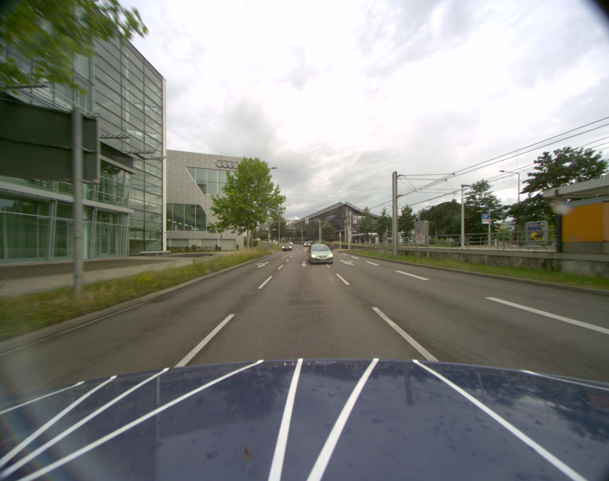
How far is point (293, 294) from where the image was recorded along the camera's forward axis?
7.60 meters

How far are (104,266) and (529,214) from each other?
43561 mm

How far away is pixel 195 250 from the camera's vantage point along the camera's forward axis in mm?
36058

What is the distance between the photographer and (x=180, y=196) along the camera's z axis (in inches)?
2074

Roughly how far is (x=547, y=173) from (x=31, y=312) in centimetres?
4222

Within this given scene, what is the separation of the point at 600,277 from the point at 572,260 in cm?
98

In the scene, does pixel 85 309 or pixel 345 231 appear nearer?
pixel 85 309

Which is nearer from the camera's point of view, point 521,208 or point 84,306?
point 84,306

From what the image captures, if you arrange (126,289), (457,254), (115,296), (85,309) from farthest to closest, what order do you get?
1. (457,254)
2. (126,289)
3. (115,296)
4. (85,309)

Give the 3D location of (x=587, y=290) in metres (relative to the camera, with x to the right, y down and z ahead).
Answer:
(8.30, 1.48, 6.65)

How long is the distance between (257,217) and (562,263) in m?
21.5

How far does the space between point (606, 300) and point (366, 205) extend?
76.3m

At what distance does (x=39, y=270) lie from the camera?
1097 centimetres

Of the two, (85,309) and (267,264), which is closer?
(85,309)

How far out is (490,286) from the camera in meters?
8.09

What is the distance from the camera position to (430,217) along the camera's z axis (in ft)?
169

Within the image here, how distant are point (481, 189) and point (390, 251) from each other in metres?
27.3

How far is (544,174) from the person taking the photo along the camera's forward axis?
28794 mm

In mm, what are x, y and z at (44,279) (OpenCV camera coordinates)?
(-10050, 1505, 8423)

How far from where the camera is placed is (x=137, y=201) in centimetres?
2546

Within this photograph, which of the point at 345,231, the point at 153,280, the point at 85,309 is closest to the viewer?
the point at 85,309

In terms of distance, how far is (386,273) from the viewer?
11677 mm

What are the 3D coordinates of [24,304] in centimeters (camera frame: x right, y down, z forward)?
(-644, 148, 499)
